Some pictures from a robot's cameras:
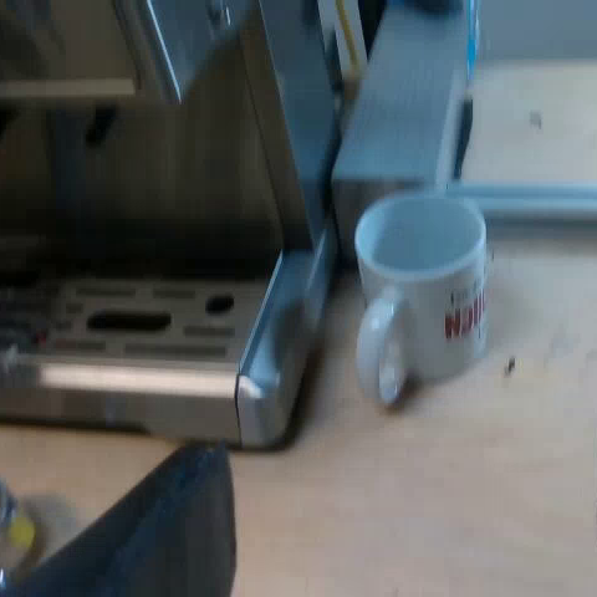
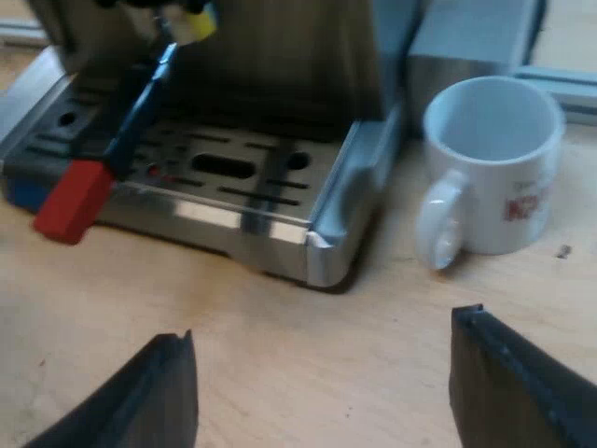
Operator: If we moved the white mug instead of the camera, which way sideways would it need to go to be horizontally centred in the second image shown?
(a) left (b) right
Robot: (a)
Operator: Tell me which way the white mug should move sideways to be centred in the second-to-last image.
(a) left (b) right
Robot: (a)
